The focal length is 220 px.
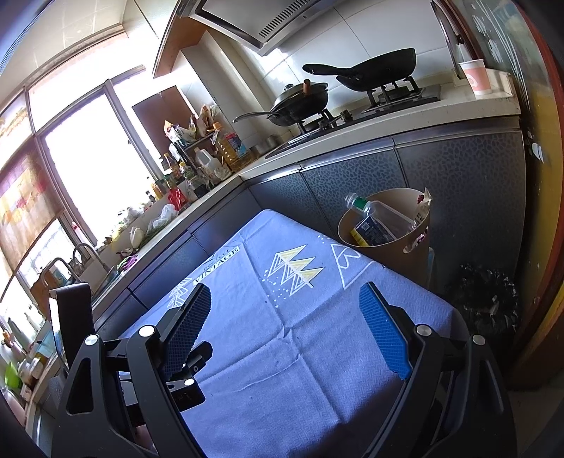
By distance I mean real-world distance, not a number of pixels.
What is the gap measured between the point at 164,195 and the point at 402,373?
1491mm

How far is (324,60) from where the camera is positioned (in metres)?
0.83

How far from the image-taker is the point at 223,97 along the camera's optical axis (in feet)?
3.92

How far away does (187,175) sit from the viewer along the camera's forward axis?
1.19 metres

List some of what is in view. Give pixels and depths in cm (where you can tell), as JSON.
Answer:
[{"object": "clear plastic bottle", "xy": [378, 211]}, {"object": "snack wrapper", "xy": [423, 204], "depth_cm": 35.2}, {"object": "black bag", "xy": [486, 299]}, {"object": "tan waste bin", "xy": [387, 260]}, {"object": "blue carton", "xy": [367, 228], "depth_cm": 40.8}, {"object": "cloth", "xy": [282, 370], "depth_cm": 23.6}]

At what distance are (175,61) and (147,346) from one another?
1.84m

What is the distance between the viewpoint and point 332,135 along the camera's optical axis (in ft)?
1.94

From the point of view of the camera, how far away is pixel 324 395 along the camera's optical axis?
18.3cm

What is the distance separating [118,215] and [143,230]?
252mm

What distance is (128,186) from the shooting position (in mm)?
1203

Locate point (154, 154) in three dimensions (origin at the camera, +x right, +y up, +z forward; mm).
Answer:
(-945, 554, 1295)

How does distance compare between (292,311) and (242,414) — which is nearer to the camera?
(242,414)

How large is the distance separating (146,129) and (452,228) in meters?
1.84

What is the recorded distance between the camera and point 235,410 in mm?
208

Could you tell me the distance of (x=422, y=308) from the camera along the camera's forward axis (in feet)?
0.66

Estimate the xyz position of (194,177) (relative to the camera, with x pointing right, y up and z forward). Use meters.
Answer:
(-0.562, 0.333, 1.237)

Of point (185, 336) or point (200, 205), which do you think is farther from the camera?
point (200, 205)

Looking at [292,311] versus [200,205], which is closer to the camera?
[292,311]
